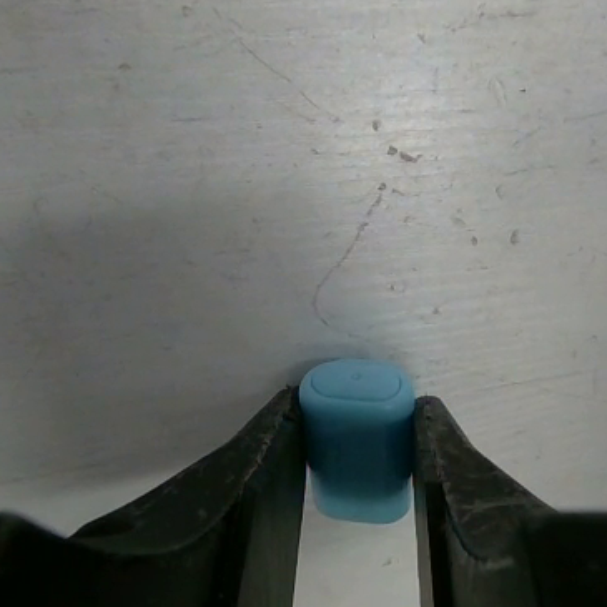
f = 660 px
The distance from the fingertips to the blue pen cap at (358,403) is 2.1 centimeters.
